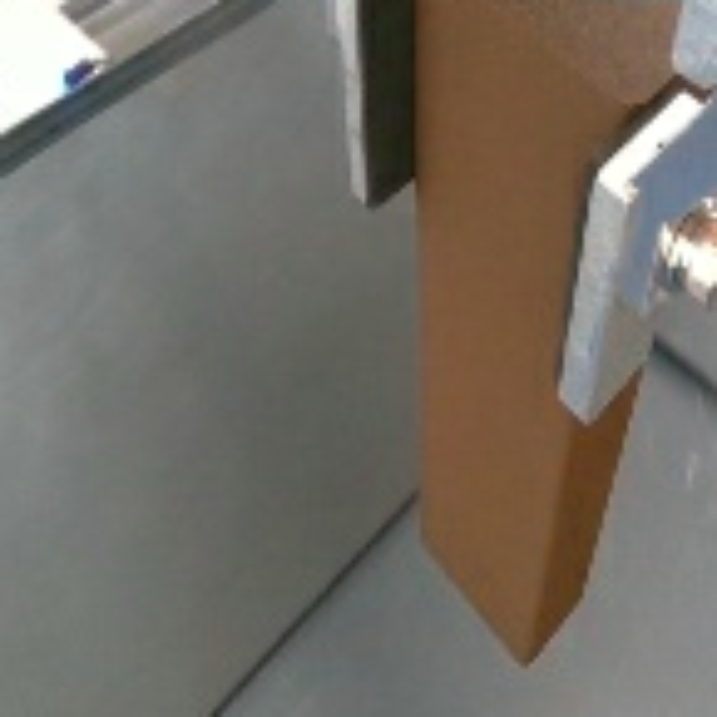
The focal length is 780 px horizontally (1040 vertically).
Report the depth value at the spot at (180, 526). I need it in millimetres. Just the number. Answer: 378
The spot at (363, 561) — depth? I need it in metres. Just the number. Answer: 0.425
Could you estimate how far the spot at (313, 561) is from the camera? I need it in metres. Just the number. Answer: 0.407
